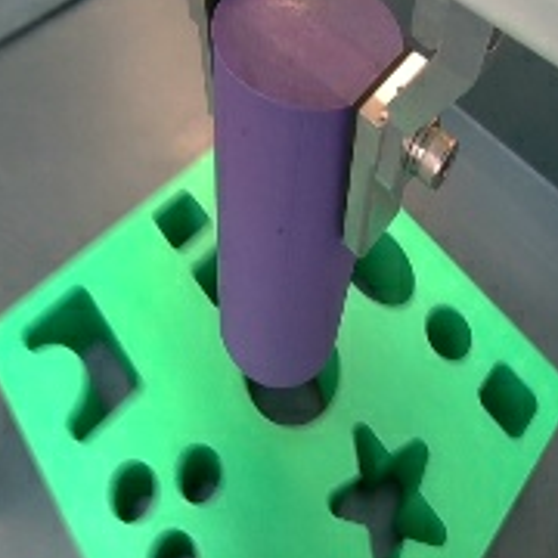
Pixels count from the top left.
### In this picture, how far from the camera is the point at 308,491?
Roughly 0.233 m.

### Tell me the distance from the camera to the point at 128,519.
Roughly 0.253 m.

### i need the depth for the point at 75,395
Roughly 0.243 m.

### Which lies at a shorter distance from the camera: the point at 227,432 or the point at 181,69?
The point at 227,432.

### Find the distance between the point at 144,327 and the camera.
Roughly 0.262 m.

